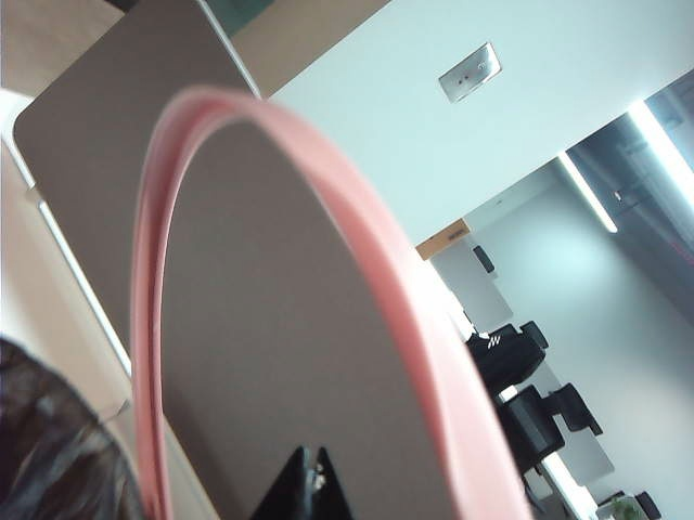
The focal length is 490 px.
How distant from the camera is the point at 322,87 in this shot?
182.7 cm

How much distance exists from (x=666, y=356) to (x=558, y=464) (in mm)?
2177

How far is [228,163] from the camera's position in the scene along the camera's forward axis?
1.878ft

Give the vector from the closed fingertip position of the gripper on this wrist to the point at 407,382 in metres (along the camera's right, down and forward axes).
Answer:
(0.066, 0.096, 0.431)

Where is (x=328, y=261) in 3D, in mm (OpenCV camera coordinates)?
(-28, 4, 545)

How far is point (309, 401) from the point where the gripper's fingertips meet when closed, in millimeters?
479

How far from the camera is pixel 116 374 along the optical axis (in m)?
0.63

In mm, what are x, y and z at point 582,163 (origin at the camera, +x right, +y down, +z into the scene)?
(2366, -985, 5107)

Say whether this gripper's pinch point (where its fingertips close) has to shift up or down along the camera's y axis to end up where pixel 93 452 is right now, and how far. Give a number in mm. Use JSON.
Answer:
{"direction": "down", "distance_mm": 55}

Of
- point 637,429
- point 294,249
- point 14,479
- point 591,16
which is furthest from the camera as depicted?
point 637,429

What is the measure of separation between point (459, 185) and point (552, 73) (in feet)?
1.85

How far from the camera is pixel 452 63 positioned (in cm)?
188.8

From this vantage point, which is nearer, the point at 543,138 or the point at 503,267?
the point at 543,138

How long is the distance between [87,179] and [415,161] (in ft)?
5.16

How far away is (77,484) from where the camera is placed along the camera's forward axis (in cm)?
22.0

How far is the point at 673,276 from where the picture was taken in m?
4.95

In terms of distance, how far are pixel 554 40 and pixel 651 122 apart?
6.784 feet

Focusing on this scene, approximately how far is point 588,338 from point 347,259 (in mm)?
5228

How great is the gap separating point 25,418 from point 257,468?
1.324ft

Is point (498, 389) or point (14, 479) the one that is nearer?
point (14, 479)

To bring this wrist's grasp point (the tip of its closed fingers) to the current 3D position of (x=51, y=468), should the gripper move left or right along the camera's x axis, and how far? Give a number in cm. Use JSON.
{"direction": "left", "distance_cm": 12.2}

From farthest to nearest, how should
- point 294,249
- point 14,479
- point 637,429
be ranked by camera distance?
point 637,429 → point 294,249 → point 14,479

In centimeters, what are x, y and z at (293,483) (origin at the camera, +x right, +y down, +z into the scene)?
(-1.0, 3.8, 8.3)

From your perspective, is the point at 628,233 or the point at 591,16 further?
the point at 628,233

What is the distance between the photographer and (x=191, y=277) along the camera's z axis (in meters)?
0.59

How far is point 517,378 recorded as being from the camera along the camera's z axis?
8.635 ft

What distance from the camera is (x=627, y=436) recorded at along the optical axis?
4.90 meters
